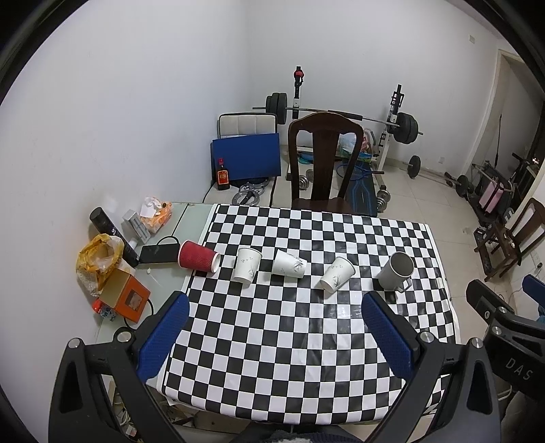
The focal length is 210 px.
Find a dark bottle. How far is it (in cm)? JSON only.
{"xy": [222, 176], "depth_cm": 131.8}
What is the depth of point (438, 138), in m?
1.89
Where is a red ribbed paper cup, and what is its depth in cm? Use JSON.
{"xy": [197, 257], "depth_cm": 58.1}
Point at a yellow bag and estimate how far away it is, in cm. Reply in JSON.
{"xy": [99, 257], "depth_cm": 42.7}
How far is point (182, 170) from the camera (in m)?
0.97
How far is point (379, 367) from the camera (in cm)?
42.5
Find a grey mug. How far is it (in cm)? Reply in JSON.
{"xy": [396, 277], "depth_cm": 51.3}
